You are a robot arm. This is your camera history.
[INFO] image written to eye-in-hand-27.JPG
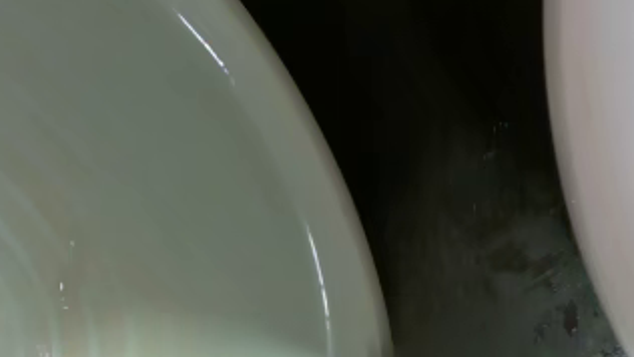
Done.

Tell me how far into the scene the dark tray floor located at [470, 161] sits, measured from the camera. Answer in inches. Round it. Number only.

4

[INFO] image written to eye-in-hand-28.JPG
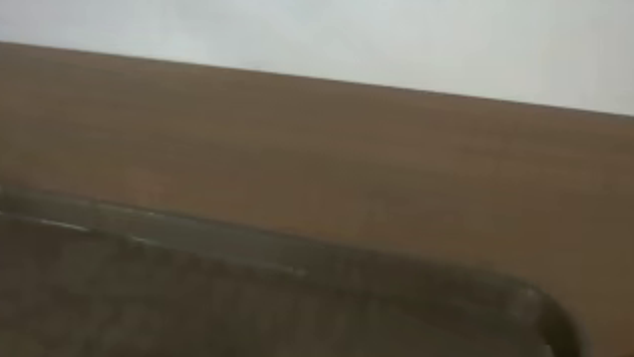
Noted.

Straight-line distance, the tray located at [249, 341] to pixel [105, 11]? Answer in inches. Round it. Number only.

18

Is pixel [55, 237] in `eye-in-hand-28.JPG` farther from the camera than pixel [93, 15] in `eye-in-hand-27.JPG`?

Yes

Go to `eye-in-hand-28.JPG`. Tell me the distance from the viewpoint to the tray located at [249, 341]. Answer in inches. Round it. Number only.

13

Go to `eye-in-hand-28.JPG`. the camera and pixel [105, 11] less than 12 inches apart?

No

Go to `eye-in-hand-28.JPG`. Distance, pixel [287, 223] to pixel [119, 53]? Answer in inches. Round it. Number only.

14

